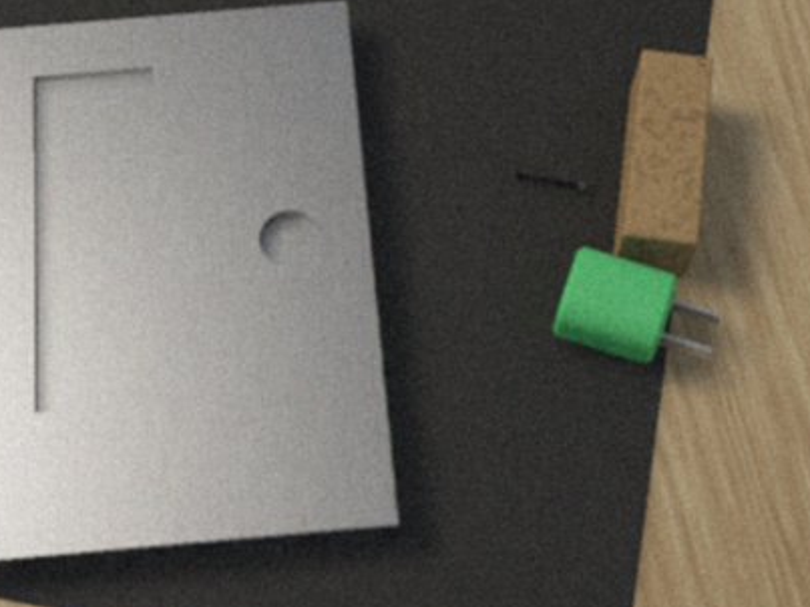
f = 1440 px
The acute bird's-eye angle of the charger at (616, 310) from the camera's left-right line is 19 degrees.
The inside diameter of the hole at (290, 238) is 2.1 cm.
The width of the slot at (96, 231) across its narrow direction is 4.1 cm.
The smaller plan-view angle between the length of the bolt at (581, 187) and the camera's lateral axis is 11 degrees.
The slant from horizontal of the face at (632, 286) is 1 degree.
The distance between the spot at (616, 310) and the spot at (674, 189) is 4.7 cm.
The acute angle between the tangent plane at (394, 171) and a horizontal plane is 0 degrees.
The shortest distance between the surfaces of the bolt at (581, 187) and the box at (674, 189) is 1.2 cm.
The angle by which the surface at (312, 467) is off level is 0 degrees.
